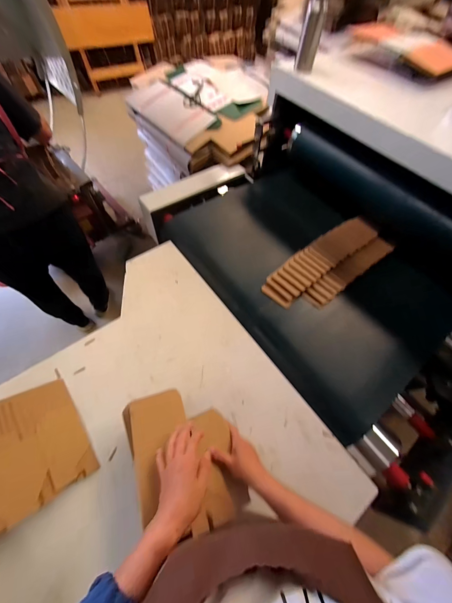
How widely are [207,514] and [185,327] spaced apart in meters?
0.468

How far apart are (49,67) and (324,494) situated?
2393 millimetres

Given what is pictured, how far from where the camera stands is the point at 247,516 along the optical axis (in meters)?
0.471

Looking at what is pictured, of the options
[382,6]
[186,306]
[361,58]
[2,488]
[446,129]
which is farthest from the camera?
[382,6]

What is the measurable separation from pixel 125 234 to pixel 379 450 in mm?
2172

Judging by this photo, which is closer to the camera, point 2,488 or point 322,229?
point 2,488

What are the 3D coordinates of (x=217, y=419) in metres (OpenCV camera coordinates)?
(-0.019, 0.278, 0.555)

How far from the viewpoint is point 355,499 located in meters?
0.572

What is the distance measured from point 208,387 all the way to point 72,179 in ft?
4.298

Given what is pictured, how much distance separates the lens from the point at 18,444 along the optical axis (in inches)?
21.98

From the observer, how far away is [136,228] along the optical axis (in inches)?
80.28

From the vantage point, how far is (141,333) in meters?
0.757

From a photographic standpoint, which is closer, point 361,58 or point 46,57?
point 361,58

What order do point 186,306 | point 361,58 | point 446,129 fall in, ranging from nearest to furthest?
1. point 186,306
2. point 446,129
3. point 361,58

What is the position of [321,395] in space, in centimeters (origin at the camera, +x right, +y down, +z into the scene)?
(29.3, 29.0, 72.2)

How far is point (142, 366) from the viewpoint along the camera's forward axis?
0.707 m

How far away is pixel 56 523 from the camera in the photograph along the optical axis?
21.57 inches

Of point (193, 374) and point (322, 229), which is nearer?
point (193, 374)

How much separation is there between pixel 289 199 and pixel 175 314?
843 mm

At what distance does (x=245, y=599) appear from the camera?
0.711 ft

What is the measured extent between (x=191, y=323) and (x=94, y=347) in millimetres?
301

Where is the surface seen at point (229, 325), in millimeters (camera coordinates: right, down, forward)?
(12, 79, 780)

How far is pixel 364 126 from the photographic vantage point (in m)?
0.877
